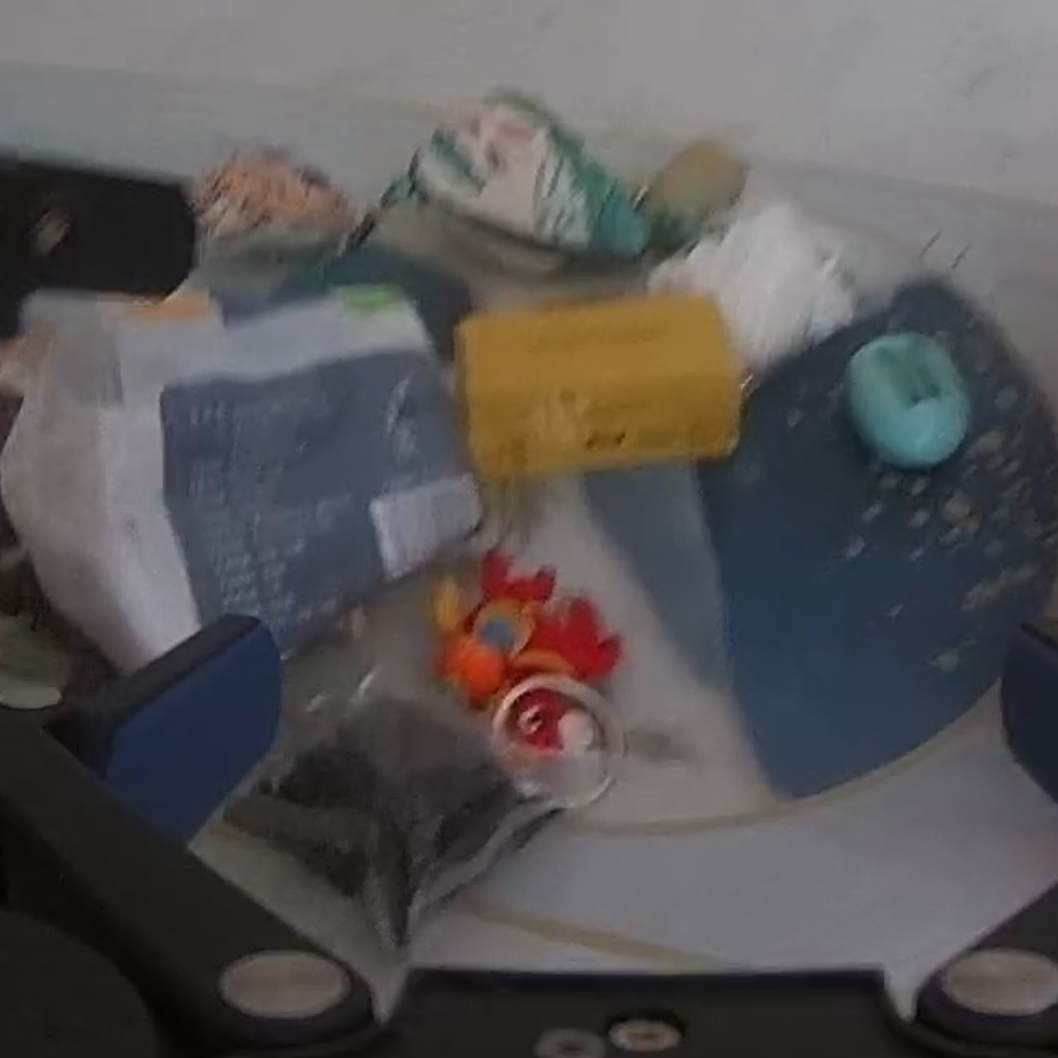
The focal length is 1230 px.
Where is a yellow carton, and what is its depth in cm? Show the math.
Location: (642, 379)
Edges: (460, 400), (744, 371)
Size in the image = √((744 - 460)² + (400 - 371)²) = 285 px
Real size ≈ 7.1 cm
Distance = focal length × real size / size in the image = 1230 × 7.1 / 285 = 30.6 cm
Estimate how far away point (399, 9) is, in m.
0.536
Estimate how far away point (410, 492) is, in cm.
27.4
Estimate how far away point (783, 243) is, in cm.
36.5
